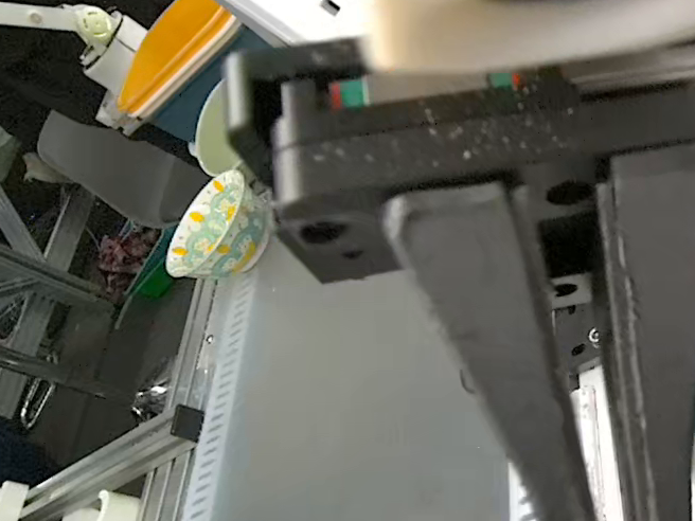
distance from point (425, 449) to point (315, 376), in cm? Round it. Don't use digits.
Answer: seventeen centimetres
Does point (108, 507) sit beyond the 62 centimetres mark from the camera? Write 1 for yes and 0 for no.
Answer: 1
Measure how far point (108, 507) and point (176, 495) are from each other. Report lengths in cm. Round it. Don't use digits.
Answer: eight centimetres
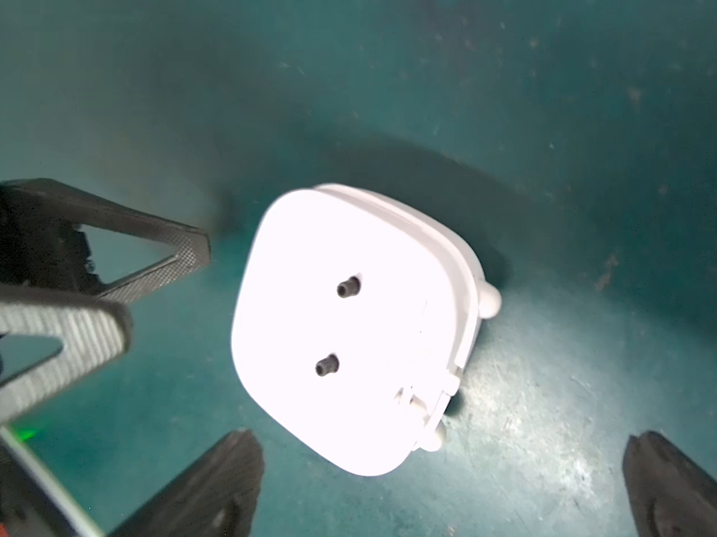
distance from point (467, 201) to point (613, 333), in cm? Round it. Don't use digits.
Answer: seven centimetres
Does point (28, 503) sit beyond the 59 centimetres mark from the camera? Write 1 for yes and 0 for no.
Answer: 0
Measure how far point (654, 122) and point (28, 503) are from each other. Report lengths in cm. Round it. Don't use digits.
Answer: forty-five centimetres
